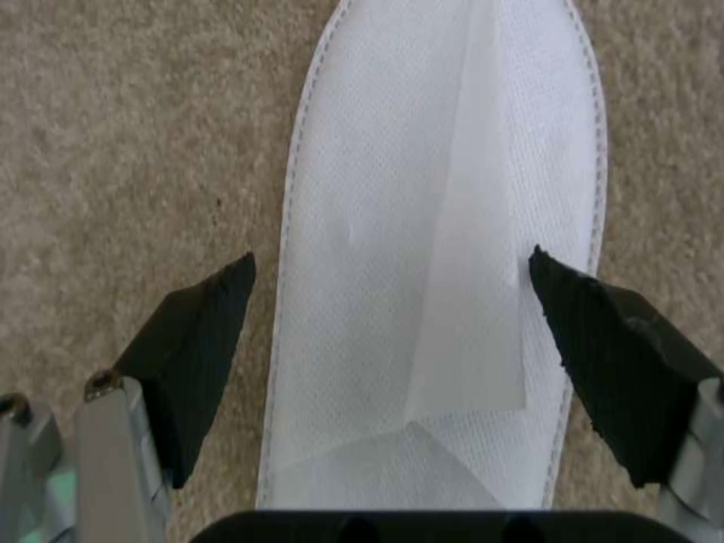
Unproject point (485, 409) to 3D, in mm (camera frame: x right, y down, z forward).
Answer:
(41, 35, 125)

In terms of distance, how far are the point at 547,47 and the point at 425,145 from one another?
0.053 metres

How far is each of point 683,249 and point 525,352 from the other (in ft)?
0.201

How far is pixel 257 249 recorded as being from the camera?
5.38 inches

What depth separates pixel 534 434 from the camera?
124 mm

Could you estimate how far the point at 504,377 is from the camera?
12.5 cm

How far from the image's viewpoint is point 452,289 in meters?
0.128

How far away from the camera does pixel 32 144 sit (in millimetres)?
147

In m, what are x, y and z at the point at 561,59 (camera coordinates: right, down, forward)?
(0.072, -0.059, 0.134)

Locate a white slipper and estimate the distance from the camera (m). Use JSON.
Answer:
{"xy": [438, 225], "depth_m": 0.130}

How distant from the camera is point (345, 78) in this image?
0.139 meters

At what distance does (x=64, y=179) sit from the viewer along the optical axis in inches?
5.70

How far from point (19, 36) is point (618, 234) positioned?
24.4cm

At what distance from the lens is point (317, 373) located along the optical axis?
0.130m

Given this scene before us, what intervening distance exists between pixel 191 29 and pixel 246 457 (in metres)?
0.129
